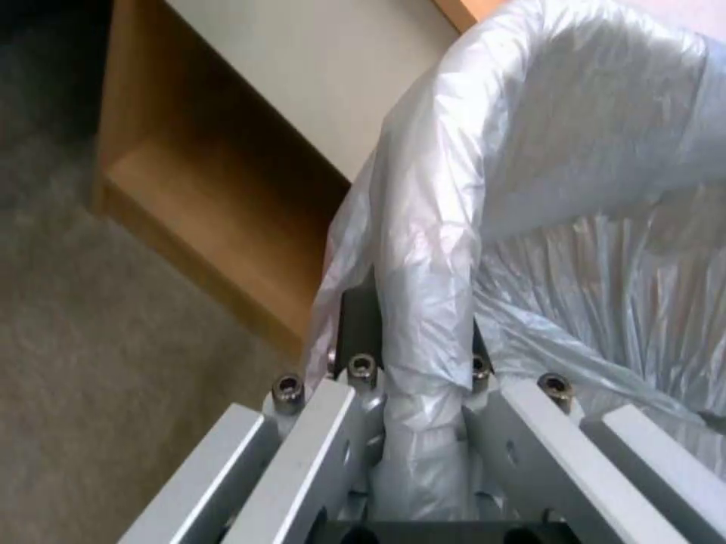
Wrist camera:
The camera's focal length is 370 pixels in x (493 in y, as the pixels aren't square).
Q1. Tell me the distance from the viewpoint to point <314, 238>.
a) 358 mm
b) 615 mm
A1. b) 615 mm

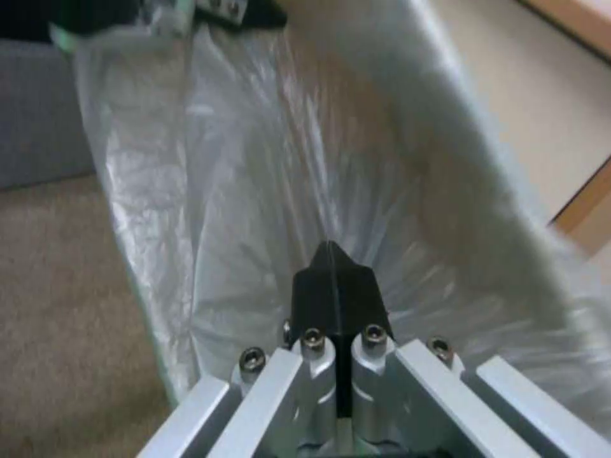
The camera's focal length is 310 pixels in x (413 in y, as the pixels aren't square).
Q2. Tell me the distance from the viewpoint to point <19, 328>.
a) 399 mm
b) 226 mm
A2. a) 399 mm

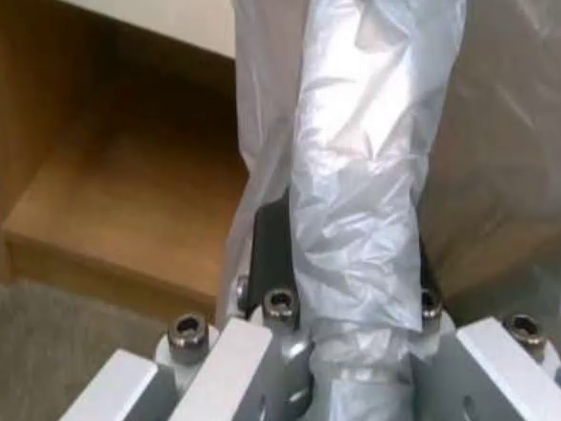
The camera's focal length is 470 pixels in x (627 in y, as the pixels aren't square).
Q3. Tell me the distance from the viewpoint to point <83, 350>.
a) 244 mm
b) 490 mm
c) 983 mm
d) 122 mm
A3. b) 490 mm

